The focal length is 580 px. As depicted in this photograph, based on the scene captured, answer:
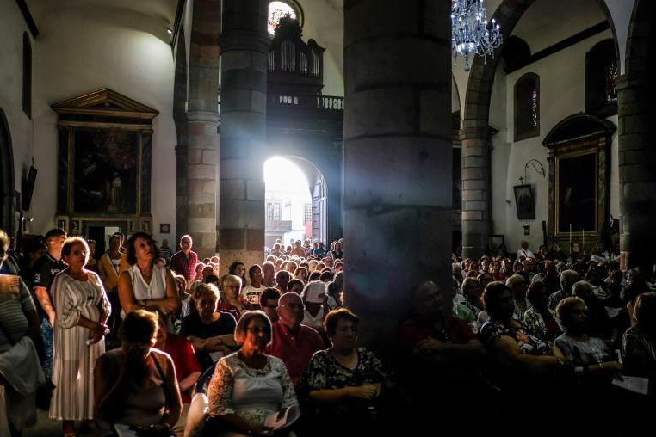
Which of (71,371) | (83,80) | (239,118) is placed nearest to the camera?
(71,371)

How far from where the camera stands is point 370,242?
4.09 m

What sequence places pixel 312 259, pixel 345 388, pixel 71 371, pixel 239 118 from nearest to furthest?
1. pixel 345 388
2. pixel 71 371
3. pixel 239 118
4. pixel 312 259

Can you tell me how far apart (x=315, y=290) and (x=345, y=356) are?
109 inches

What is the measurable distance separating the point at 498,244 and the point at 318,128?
9.33 m

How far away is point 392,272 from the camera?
13.2 feet

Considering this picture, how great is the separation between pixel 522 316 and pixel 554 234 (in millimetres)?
17577

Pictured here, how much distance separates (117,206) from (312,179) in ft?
32.1

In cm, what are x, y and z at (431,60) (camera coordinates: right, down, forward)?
(74, -113, 416)

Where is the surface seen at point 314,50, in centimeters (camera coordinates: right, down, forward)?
(-56, -699, 2420)

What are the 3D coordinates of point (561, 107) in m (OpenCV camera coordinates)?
(8.99, -4.29, 22.52)

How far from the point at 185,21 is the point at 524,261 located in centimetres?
1185

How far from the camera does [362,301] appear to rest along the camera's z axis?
4.14m

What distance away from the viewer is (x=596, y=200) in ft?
67.9

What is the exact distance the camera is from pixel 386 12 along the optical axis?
411cm

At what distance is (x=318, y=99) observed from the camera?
24298 mm

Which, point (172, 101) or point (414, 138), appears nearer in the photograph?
point (414, 138)

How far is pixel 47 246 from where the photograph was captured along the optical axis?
6.21m

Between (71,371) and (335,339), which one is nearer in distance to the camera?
(335,339)

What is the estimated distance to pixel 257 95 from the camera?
962 centimetres

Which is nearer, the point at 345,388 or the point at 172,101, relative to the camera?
the point at 345,388

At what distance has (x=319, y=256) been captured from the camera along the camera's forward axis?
1692 centimetres

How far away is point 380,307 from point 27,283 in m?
4.12
